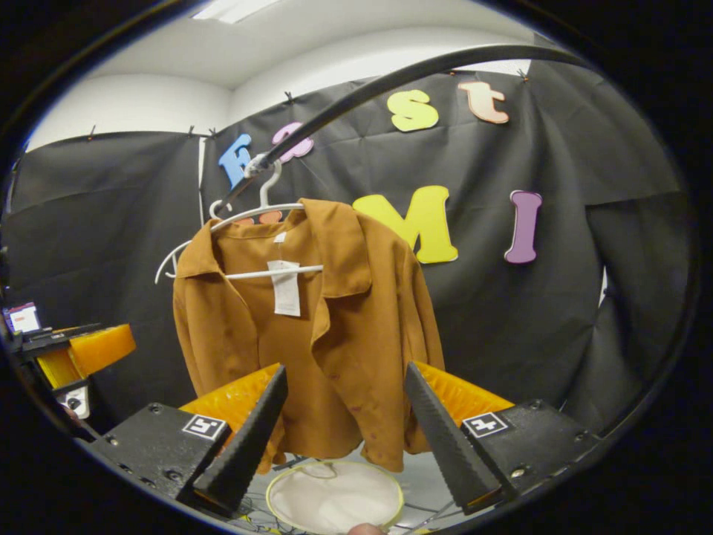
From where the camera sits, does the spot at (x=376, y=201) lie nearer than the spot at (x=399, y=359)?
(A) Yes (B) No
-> B
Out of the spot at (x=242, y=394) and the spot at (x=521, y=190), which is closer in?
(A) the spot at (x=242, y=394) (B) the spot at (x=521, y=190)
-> A
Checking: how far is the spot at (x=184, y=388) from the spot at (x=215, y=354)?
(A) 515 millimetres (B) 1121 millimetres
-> B
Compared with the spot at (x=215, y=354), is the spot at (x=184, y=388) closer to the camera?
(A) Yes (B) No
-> B
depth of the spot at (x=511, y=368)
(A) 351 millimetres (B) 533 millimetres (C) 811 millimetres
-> C
